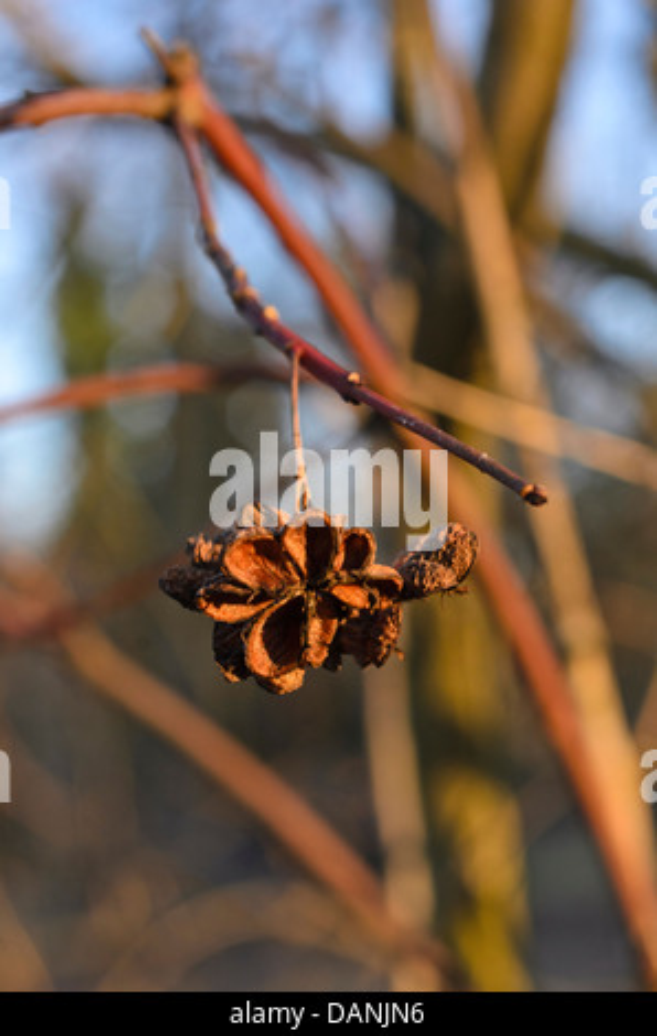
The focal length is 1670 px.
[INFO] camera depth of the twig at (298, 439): 20.0cm
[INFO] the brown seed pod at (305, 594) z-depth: 19.9cm
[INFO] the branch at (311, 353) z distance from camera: 19.8cm
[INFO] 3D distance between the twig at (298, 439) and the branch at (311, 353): 1.0cm
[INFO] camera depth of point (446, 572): 19.8cm
